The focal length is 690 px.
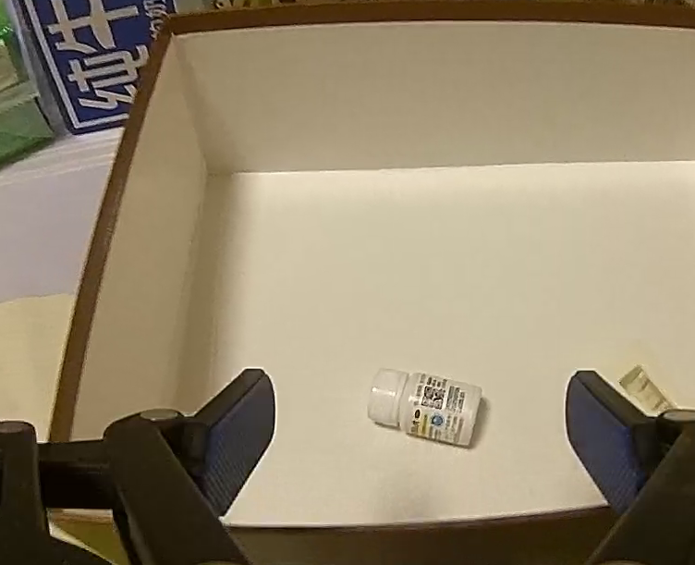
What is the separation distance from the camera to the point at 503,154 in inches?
15.54

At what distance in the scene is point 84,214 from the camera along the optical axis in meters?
0.400

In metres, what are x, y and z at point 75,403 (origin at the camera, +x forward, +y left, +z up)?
(0.209, 0.088, -0.040)

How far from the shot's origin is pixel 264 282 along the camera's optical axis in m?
0.366

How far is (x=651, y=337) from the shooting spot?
33.1 cm

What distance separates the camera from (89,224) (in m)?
0.397

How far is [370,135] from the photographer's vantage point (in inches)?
15.04

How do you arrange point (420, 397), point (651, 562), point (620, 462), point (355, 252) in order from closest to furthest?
1. point (651, 562)
2. point (620, 462)
3. point (420, 397)
4. point (355, 252)

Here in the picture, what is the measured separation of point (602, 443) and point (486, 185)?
0.953ft

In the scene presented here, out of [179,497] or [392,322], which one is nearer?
[179,497]

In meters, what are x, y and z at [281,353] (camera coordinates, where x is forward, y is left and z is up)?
(0.342, 0.033, -0.035)

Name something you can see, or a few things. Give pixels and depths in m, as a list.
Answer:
- small bottle (427, 408): 0.293 m
- box (142, 144): 0.286 m

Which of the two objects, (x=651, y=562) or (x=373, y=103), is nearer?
(x=651, y=562)

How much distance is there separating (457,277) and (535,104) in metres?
0.105

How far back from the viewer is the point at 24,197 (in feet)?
1.350

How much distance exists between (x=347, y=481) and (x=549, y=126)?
0.734 feet

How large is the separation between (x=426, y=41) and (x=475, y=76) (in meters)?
0.035

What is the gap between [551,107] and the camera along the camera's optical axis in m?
0.363
